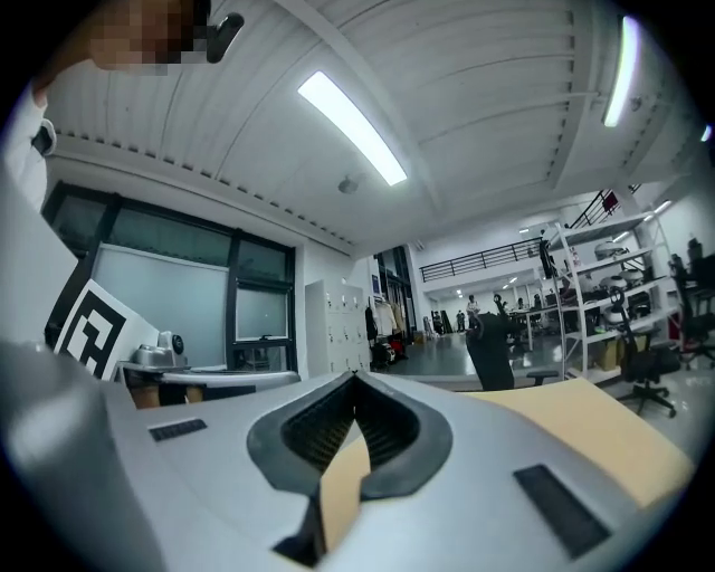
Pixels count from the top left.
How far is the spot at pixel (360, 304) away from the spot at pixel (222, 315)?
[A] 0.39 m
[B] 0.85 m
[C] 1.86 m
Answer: C
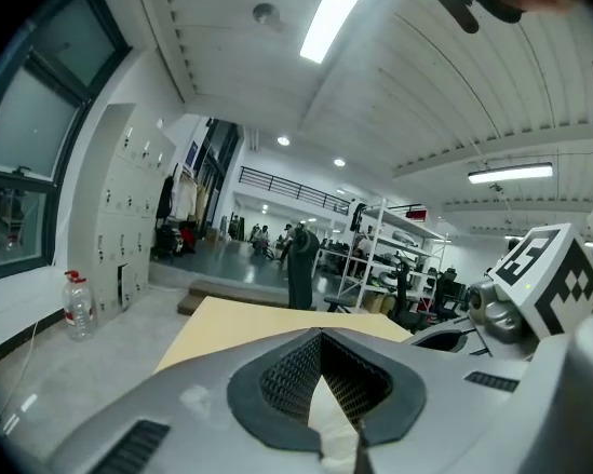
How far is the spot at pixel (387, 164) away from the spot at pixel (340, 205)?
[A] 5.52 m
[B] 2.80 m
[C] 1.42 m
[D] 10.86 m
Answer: B
